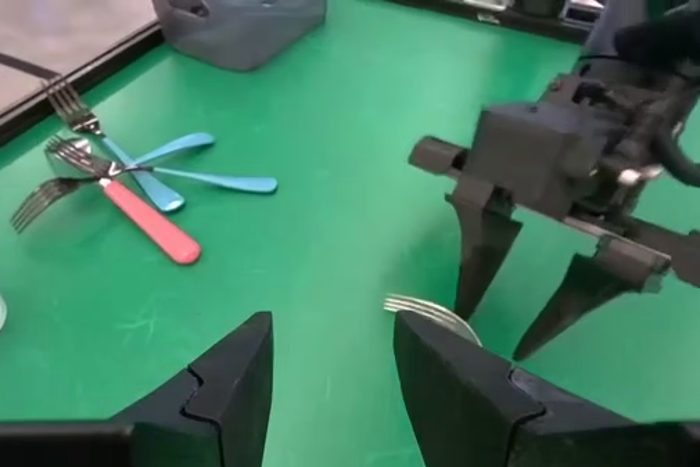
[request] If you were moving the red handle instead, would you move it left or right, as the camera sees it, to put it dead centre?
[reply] right
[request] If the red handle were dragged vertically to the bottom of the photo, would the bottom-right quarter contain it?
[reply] no
